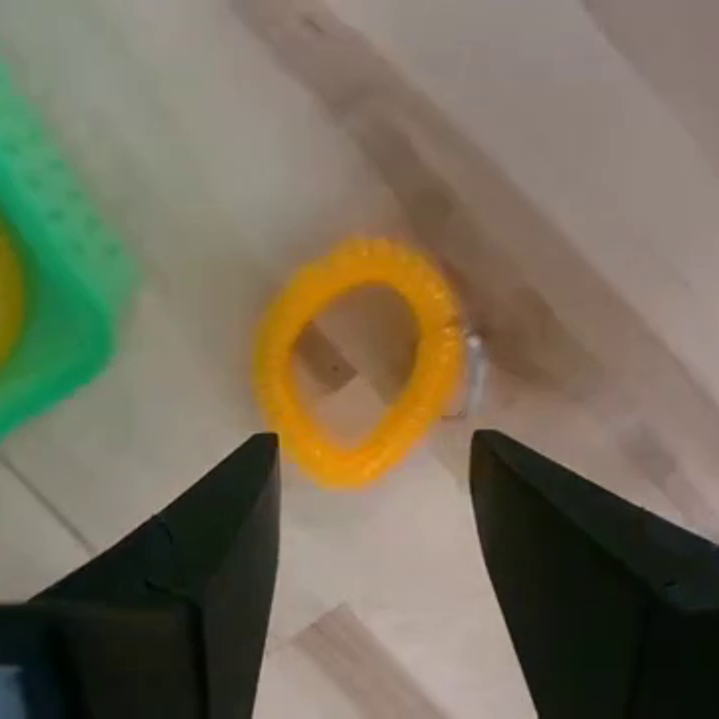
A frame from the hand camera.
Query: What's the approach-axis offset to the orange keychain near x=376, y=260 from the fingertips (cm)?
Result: 4.7
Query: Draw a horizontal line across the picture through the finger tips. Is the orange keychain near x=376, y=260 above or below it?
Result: above
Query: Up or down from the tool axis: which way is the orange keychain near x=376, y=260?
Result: up
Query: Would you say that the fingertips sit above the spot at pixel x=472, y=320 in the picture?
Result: no
